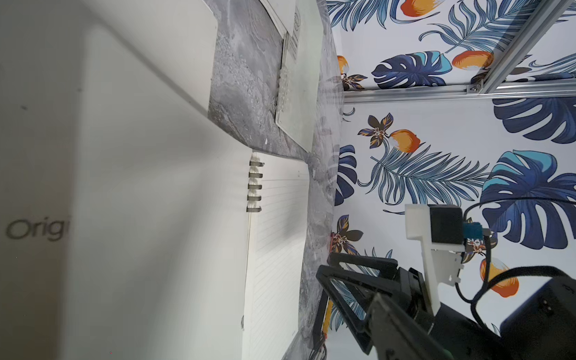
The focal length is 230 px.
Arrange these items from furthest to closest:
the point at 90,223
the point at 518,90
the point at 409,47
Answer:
the point at 518,90 → the point at 409,47 → the point at 90,223

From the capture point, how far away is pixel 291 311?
1.204 ft

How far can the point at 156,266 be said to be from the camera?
0.125 m

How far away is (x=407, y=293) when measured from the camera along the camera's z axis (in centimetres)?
21.6

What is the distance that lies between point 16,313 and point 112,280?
3.0 cm

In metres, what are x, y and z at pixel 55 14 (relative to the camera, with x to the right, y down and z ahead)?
(-0.080, -0.053, 0.078)

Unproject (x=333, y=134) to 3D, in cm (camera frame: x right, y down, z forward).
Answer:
(11.9, -11.3, 61.3)

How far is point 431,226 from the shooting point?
21.9 cm

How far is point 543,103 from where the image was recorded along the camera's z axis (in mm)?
642

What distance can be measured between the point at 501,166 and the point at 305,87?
2.126ft

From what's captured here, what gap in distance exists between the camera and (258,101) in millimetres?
223

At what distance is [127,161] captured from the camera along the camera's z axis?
0.106 metres

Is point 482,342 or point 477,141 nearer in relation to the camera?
point 482,342

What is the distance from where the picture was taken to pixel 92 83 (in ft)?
0.296

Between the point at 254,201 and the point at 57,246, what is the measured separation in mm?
150

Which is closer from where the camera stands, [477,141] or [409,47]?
[409,47]

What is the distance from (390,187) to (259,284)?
2.010 ft

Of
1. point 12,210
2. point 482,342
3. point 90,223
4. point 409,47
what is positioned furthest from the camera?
point 409,47

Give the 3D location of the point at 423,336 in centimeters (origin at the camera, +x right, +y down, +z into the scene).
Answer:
(4.1, 4.5, 7.2)

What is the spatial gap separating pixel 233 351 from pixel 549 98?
3.090 ft

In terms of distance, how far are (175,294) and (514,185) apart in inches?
32.93

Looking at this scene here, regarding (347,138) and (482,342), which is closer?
(482,342)

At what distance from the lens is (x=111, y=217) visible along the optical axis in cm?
10.1
